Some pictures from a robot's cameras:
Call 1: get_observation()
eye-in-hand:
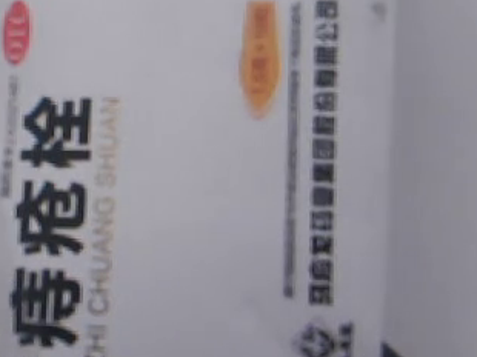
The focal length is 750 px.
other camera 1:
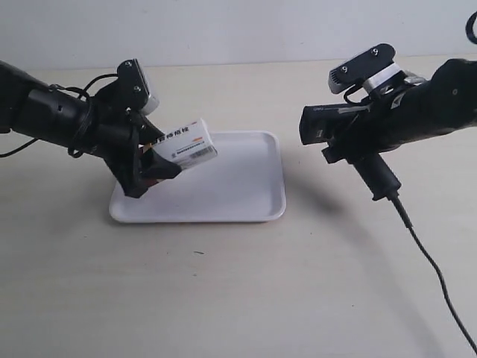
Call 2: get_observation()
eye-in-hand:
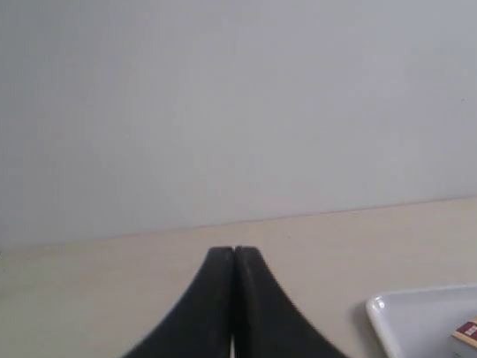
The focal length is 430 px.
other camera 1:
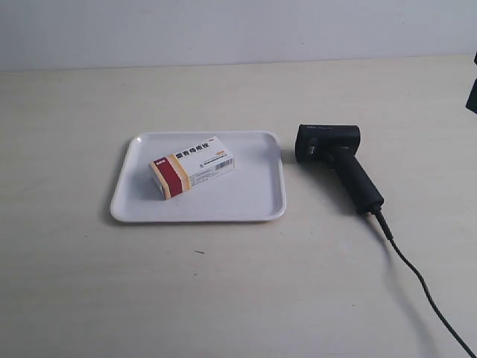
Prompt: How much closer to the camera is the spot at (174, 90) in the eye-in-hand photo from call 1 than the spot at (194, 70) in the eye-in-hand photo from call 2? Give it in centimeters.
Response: 50.8 centimeters

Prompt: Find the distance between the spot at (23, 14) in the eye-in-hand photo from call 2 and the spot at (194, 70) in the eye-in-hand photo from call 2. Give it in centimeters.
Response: 22.9 centimeters

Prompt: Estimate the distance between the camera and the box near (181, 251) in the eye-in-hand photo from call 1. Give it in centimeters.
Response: 9.1 centimeters

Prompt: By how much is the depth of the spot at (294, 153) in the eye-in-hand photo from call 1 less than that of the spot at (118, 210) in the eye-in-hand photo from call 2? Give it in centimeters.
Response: 58.9 centimeters

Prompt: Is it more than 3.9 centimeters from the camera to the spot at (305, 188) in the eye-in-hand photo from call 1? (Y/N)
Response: Y

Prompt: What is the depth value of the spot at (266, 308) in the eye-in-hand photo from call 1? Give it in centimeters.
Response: 9.1 centimeters

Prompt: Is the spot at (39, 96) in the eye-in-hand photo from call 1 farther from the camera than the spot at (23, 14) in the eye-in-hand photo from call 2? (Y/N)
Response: N

